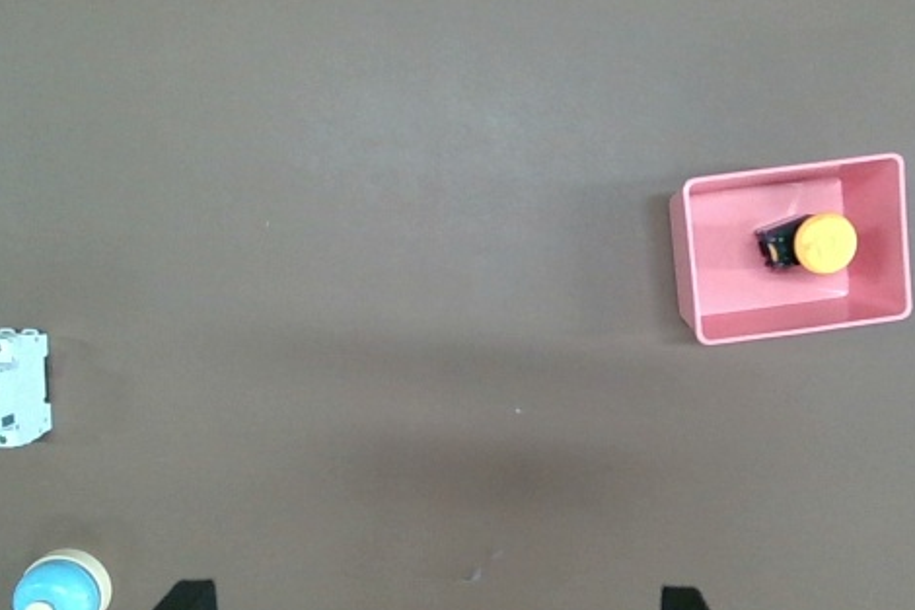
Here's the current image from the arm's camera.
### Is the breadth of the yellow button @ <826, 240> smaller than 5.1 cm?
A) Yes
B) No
A)

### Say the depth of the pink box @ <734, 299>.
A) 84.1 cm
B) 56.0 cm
B)

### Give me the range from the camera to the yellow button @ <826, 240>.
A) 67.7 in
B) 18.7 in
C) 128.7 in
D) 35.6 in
B)

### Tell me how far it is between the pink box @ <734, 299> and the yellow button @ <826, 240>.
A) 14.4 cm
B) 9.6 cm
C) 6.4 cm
B)

